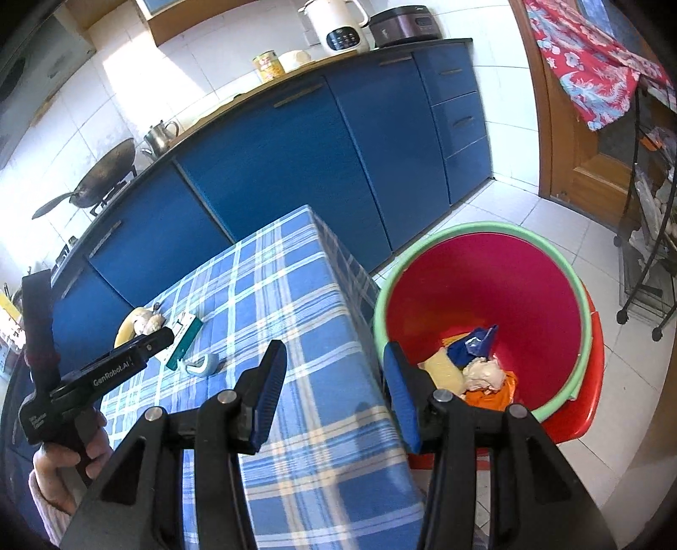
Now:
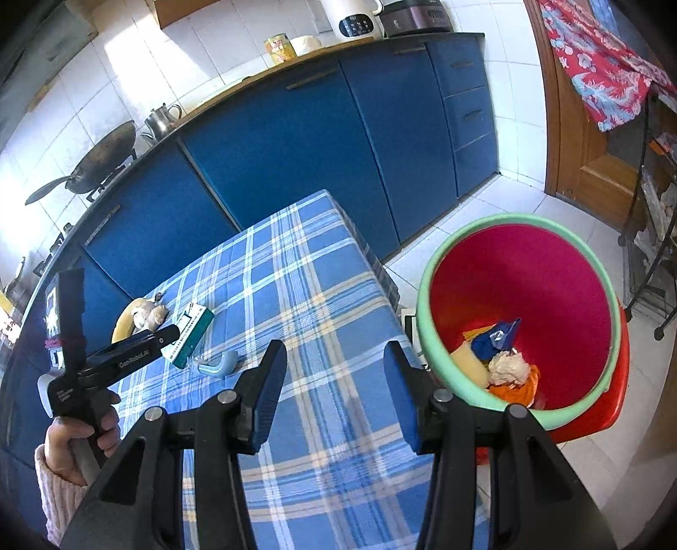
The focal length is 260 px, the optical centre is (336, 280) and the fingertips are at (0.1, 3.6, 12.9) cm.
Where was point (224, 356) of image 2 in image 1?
[208, 359]
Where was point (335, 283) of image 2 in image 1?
[303, 294]
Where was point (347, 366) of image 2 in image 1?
[306, 369]
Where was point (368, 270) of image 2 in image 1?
[333, 282]
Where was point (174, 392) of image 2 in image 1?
[166, 391]
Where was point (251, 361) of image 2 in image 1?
[230, 363]
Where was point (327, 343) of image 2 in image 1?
[291, 348]
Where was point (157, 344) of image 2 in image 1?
[142, 352]
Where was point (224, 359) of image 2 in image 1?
[207, 361]
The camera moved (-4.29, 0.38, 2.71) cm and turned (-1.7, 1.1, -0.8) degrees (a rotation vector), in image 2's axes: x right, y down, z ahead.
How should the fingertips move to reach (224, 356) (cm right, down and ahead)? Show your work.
In image 1: (208, 359)
Lens distortion: too large to triangulate
Depth by eye: about 23.5 cm
Right of the camera: about -11.1 cm
Down from the camera: about 7.7 cm
From the fingertips = (right, down, depth) - fingertips = (-11.1, 7.7, 23.5) - (0.1, 3.6, 12.9) = (-11.2, 4.1, 10.6) cm
Between the fingers? no
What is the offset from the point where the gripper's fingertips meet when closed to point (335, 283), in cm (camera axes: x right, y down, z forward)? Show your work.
In image 1: (303, 294)
Lens distortion: small
Corrected for the turn = (303, 294) rotated by (1.7, -1.1, 0.8) degrees = (298, 286)
Disparity in x = 298 - 335 = -37 px
Pixels from centre = 298 - 336 = -38 px
Depth = (focal length * move right - pixels from centre * move ahead) / disparity = (260 * (-4.29) - (-38) * 2.71) / (-37) = (-1115.4 - (-102.98)) / (-37) = -1012.42 / (-37) = 27.4 cm
Right of the camera = (x - centre x) * depth / focal length = (335 - 336) * 27.4 / 260 = -0.1 cm
Down from the camera = (y - centre y) * depth / focal length = (283 - 280) * 27.4 / 260 = 0.3 cm
From the fingertips = (right, down, depth) - fingertips = (-0.1, 0.3, 27.4) - (0.1, 3.6, 12.9) = (-0.2, -3.3, 14.5) cm
Between the fingers? no
